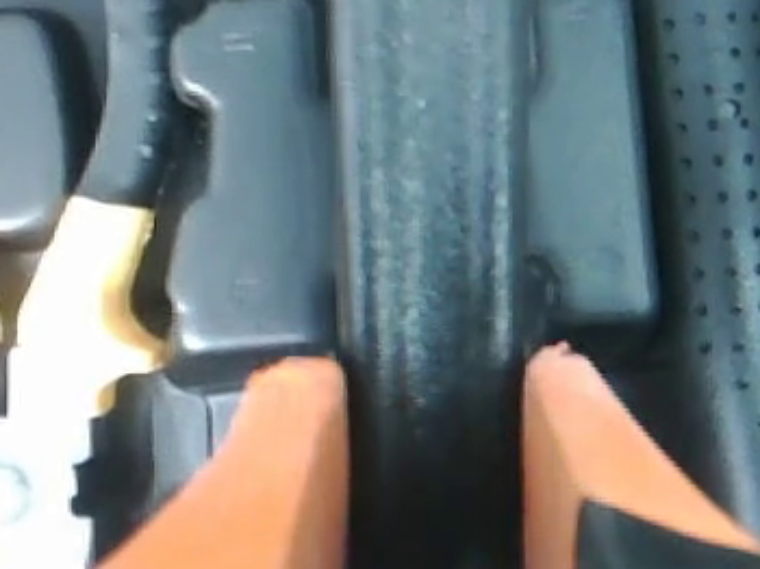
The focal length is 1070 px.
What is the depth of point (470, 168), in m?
0.103
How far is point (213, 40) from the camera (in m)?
0.151
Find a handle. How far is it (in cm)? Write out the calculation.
Location: (426, 92)
Edges: (342, 199), (520, 199)
Size in the image = 520 − 342 = 178 px
True size ≈ 1.7 cm
Depth = focal length × true size / size in the image = 1070 × 1.7 / 178 = 10.2 cm
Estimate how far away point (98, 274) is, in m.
0.151
